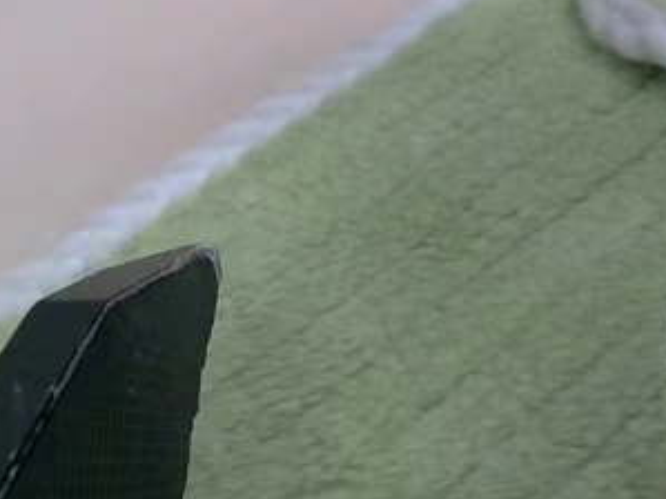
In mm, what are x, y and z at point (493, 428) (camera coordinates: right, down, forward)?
(24, 27, 133)

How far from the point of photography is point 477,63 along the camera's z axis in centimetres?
18.2

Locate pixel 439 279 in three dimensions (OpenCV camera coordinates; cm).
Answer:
(1.9, 0.5, 15.1)

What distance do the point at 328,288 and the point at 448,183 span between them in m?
0.030

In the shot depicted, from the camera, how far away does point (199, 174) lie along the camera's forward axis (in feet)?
0.601

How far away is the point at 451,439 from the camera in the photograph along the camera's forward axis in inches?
5.23

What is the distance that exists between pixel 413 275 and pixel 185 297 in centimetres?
6.3

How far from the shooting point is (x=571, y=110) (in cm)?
16.9

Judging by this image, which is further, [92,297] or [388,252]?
[388,252]

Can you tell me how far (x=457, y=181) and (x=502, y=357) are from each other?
0.124 ft

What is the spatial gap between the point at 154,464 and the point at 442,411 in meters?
0.062

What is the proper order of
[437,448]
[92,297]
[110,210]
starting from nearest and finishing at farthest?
[92,297]
[437,448]
[110,210]

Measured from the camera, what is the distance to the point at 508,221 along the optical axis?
0.156 metres

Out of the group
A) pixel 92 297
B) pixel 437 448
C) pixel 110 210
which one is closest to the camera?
pixel 92 297

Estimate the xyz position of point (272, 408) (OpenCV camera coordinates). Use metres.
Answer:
(-0.009, 0.025, 0.141)

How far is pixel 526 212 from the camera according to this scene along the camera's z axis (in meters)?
0.156

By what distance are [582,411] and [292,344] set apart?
0.048 metres

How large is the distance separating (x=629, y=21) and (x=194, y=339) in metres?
0.119

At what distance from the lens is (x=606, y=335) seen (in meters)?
0.139

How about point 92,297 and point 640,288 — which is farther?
point 640,288

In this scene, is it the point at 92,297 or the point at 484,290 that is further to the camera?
the point at 484,290

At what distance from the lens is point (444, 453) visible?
13.2 centimetres

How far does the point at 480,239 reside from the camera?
0.154m
